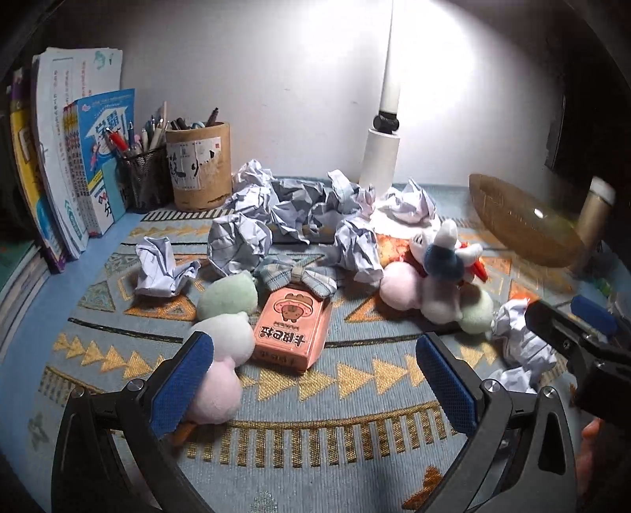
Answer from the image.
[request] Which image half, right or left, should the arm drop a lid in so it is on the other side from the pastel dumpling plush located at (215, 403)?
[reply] Right.
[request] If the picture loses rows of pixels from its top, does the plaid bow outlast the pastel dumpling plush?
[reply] No.
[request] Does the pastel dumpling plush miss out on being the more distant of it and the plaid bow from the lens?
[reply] Yes.
